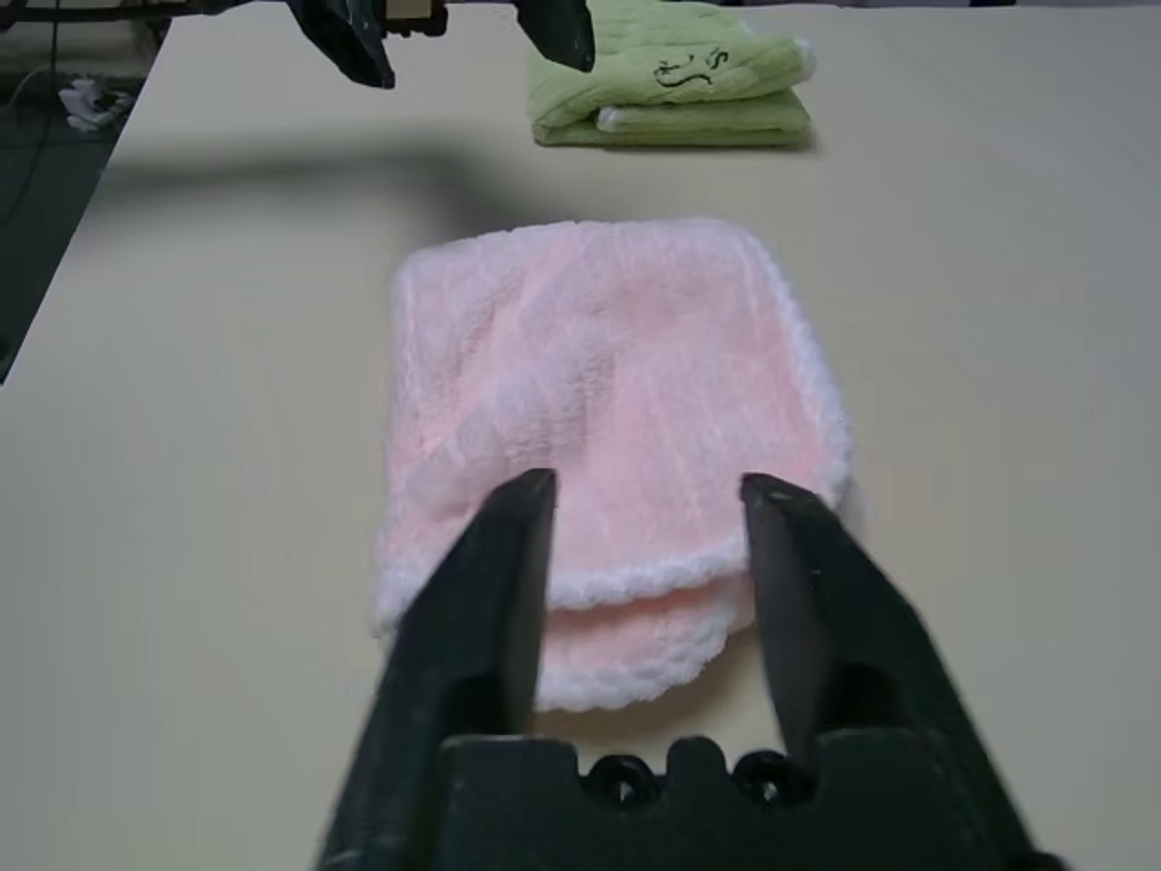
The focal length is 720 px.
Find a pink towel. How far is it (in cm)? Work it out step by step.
Location: (635, 358)
Edges: (388, 451), (846, 475)
Size in pixels = sqrt((846 - 388)^2 + (475 - 451)^2) = 459 px
Real size: about 13.9 cm
Depth = focal length * real size / size in pixels = 720 * 13.9 / 459 = 21.8 cm
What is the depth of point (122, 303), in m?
0.299
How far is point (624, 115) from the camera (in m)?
0.436
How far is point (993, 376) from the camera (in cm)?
31.7
